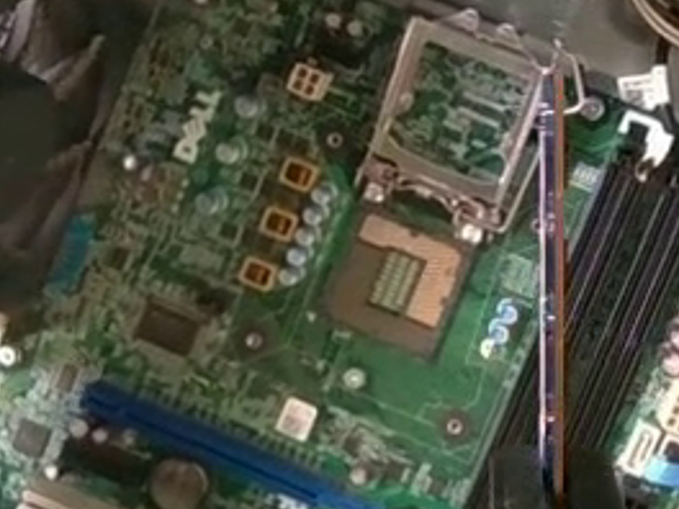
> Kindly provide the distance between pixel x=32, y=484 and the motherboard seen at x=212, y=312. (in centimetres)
9.0 cm
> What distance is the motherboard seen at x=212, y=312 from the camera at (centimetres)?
35.8 cm
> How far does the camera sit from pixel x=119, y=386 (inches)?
14.7 in
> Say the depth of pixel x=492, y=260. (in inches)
13.5 in
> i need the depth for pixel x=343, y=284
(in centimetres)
35.3 cm
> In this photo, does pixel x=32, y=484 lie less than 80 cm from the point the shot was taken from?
yes
